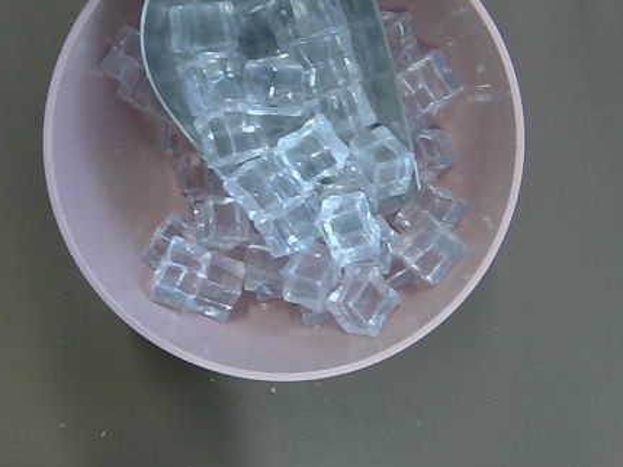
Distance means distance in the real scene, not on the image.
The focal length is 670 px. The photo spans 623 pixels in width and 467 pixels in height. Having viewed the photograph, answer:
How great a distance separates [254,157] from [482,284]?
16.6 centimetres

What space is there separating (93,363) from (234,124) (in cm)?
17.6

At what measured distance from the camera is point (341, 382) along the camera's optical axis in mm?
385

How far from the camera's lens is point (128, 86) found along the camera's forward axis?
311 mm

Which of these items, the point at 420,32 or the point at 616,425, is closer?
the point at 420,32

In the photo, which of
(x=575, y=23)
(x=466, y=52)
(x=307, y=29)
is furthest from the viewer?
(x=575, y=23)

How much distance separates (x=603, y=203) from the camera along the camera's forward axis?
1.254 ft

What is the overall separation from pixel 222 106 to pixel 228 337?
0.106 m

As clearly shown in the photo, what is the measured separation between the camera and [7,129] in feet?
1.202

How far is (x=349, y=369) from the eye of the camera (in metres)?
0.287

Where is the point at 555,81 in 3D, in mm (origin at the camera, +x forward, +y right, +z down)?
(375, 136, -85)

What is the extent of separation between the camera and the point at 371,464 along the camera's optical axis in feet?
1.278

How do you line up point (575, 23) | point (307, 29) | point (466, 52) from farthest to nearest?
point (575, 23)
point (466, 52)
point (307, 29)

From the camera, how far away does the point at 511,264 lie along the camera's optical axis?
0.384 m

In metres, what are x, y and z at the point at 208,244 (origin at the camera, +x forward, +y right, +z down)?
(0.315, -0.049, 0.005)

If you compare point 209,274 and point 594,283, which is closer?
point 209,274

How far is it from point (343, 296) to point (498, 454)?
0.525ft

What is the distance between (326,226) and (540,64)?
173mm

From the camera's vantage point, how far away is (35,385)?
0.378 m

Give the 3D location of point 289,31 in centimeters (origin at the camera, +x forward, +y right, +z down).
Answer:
(28.3, -0.9, -8.7)

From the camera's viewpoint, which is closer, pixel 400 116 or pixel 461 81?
pixel 400 116

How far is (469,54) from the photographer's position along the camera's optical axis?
303 millimetres

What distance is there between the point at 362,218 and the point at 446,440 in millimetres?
167
